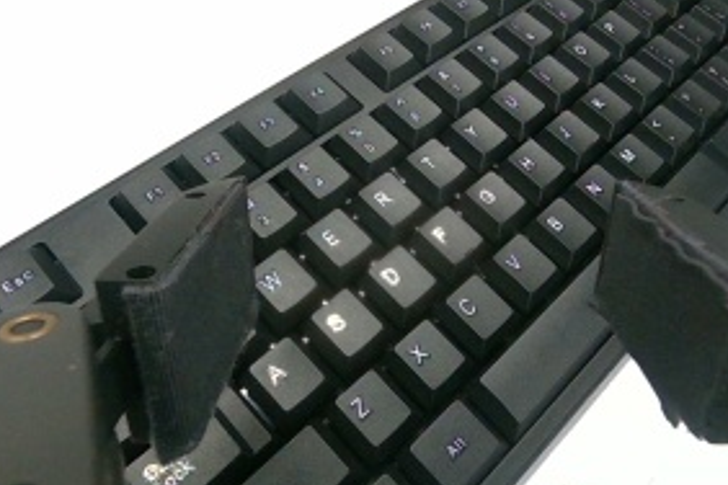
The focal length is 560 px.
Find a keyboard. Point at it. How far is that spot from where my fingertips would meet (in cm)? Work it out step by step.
Where the fingertips would meet: at (414, 246), depth ≈ 10.8 cm
Keyboard: at (569, 76), depth ≈ 18.4 cm
Ahead = object depth - fingertip depth = 18.4 - 10.8 = 7.6 cm
Right of the fingertips ≈ 5.4 cm
Down from the fingertips ≈ -5.9 cm
Straight-line distance = √(ahead² + right² + down²) = √(7.6² + 5.4² + (-5.9)²) = 11.0 cm
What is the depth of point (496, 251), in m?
0.156
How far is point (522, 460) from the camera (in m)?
0.133
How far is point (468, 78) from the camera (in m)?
0.177
